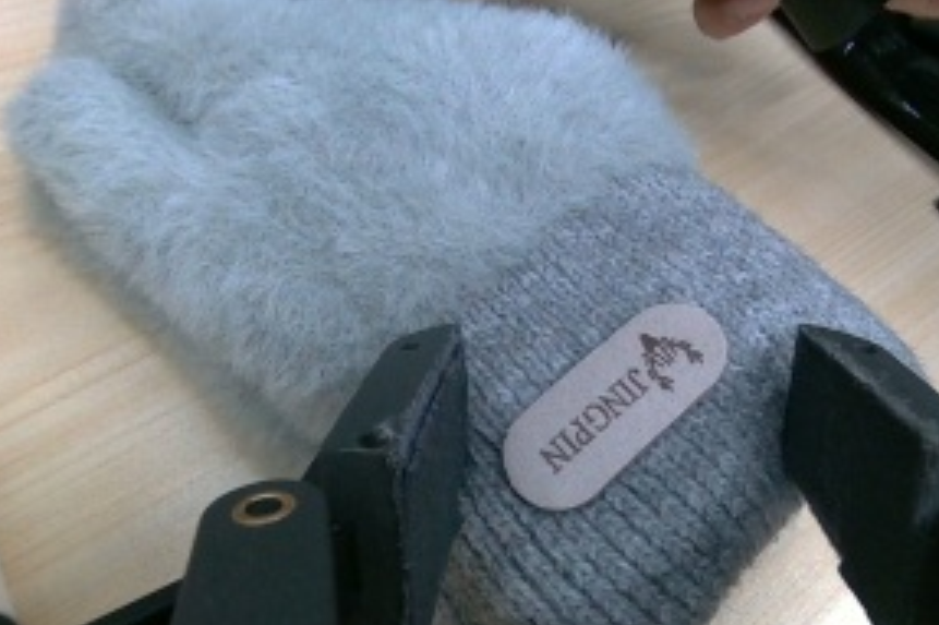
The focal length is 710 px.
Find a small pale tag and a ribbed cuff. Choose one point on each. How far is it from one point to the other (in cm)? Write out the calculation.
Small pale tag: pixel (606, 410), depth ≈ 10.1 cm
Ribbed cuff: pixel (587, 587), depth ≈ 9.1 cm
Difference across the image ≈ 2.2 cm
Depth difference = 10.1 - 9.1 = 1.0 cm
Total distance = √(difference across the image² + depth difference²) = √(2.2² + 1.0²) = 2.4 cm
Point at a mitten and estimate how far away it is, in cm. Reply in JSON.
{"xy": [341, 171], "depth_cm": 14.7}
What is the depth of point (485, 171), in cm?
15.2
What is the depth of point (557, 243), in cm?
13.1
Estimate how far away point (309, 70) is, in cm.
16.2
